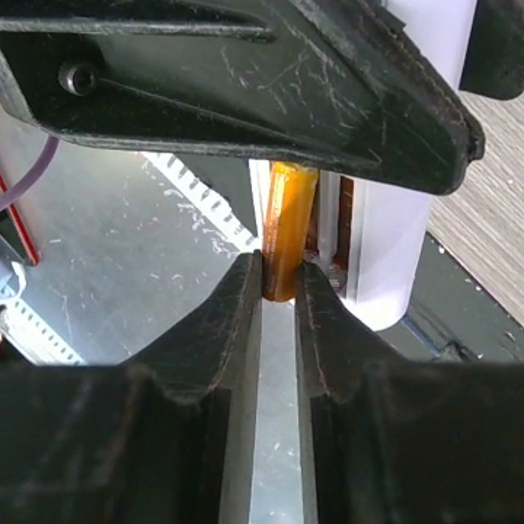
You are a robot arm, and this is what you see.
[request] What is the fingertip distance to the orange battery at (291, 181), in centimeters? Leave out the unit.
[reply] 3
